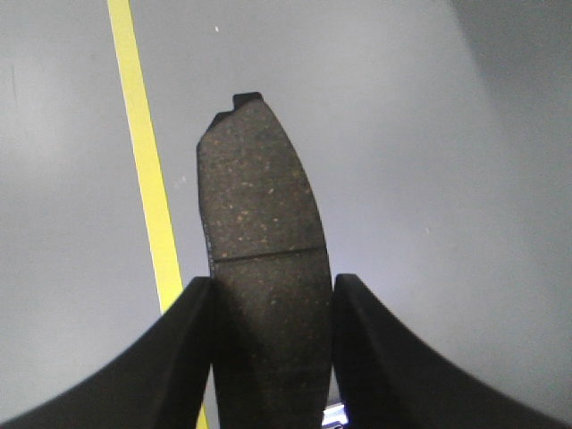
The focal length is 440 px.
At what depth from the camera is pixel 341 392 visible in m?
0.11

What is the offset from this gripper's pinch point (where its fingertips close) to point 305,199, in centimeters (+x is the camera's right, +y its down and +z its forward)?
(0.8, -2.9, 0.6)

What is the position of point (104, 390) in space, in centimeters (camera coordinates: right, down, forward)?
(-2.6, 3.0, 6.7)

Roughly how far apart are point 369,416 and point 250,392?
0.121 ft

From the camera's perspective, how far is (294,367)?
114 mm

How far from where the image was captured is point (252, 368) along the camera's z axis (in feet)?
0.37

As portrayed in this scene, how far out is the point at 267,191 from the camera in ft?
0.43

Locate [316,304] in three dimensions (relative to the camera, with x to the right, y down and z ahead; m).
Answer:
(0.011, 0.029, 0.115)

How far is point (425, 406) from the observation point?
6.4 cm

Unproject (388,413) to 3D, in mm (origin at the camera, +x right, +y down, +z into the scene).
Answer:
(19, 36, 74)

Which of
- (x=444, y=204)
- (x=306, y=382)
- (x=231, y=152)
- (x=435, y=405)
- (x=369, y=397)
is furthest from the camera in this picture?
(x=444, y=204)

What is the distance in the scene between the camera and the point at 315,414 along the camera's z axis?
0.377ft

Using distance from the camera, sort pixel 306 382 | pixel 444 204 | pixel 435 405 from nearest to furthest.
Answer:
1. pixel 435 405
2. pixel 306 382
3. pixel 444 204

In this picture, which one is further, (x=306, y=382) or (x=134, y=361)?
(x=306, y=382)

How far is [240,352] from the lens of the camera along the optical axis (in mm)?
114

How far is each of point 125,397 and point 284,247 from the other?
61mm

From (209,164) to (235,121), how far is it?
0.02 meters

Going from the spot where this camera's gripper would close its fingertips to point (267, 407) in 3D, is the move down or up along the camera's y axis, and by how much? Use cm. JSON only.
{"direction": "down", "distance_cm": 2.4}

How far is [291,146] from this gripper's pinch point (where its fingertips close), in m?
0.05

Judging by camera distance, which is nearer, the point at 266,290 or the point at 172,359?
the point at 172,359

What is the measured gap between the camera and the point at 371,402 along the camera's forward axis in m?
0.09

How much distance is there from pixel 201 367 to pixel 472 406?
2.23 inches

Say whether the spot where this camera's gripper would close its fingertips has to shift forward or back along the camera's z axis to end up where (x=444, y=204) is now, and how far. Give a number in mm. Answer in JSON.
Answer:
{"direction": "forward", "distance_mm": 985}

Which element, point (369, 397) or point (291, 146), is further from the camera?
point (291, 146)

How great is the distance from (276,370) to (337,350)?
0.65 inches

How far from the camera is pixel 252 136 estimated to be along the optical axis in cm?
13.7

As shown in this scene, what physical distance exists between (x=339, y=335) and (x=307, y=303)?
0.01 m
